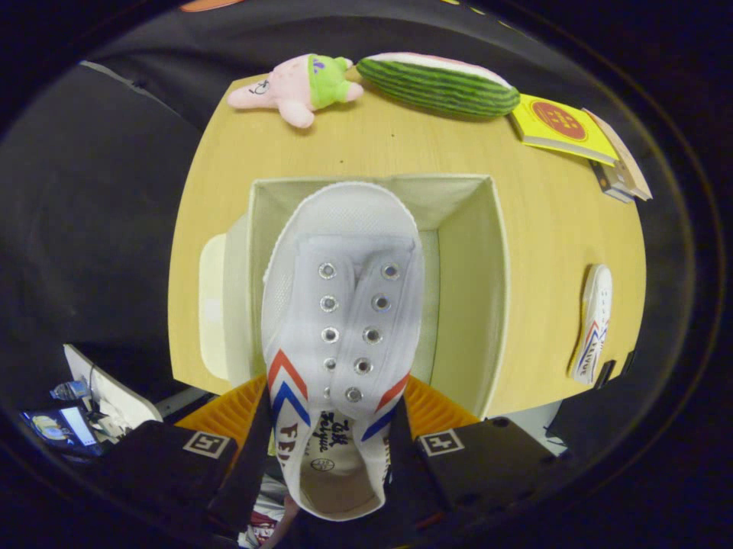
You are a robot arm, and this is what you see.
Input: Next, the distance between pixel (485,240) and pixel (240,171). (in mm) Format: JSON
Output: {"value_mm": 382}
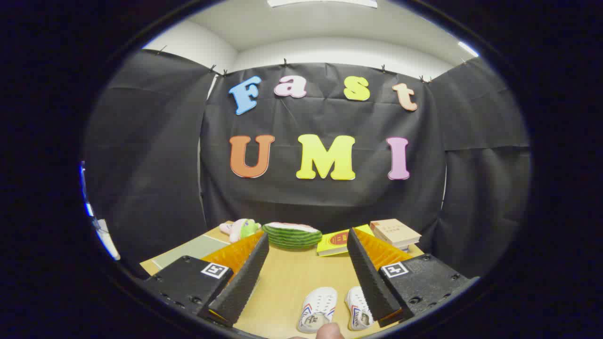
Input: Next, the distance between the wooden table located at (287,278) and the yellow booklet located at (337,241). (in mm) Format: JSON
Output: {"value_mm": 305}
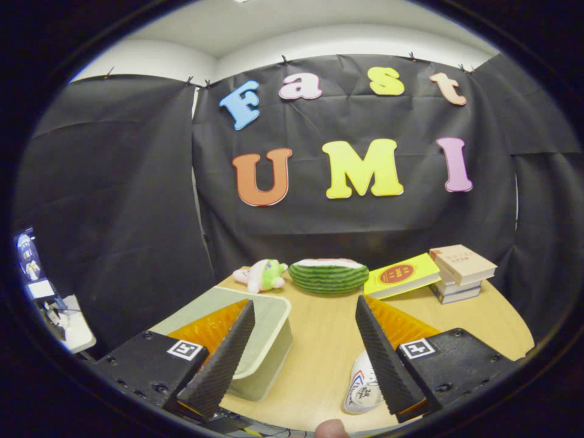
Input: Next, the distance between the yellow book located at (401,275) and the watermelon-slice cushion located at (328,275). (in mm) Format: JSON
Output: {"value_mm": 255}
